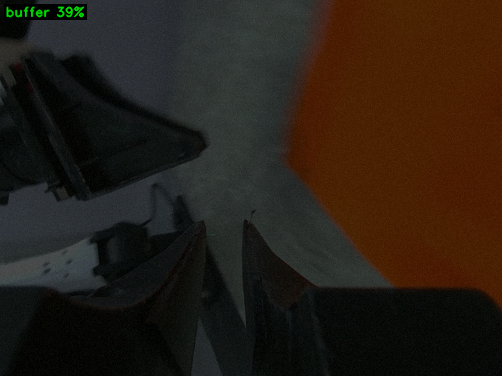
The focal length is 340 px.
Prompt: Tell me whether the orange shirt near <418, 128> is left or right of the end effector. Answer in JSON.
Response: {"estimate": "right"}

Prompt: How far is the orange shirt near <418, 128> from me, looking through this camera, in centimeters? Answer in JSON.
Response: {"estimate_cm": 18.5}

